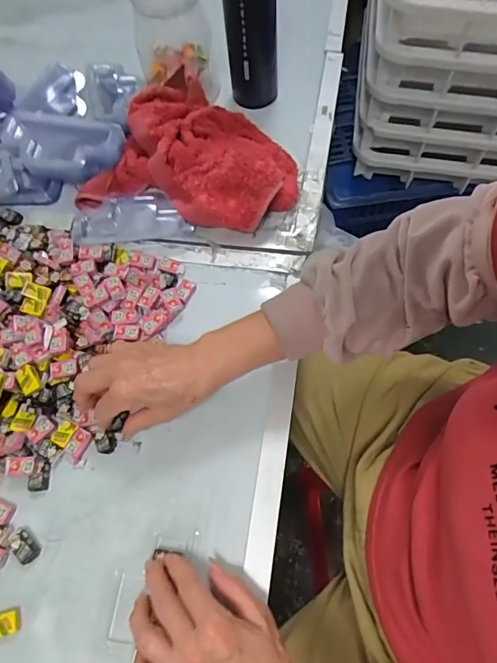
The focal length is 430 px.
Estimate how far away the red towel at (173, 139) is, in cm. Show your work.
Opposite edges: (77, 195), (298, 195)
Actual span ≈ 27.0 cm
Span in pixels = 298 - 77 = 221 px
Depth = focal length × actual span / span in pixels = 430 × 27.0 / 221 = 52.5 cm
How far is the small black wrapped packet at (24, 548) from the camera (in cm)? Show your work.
Opposite edges: (13, 531), (34, 560)
Actual span ≈ 3.2 cm
Span in pixels = √((34 - 13)² + (560 - 531)²) = 36 px
Depth = focal length × actual span / span in pixels = 430 × 3.2 / 36 = 38.2 cm
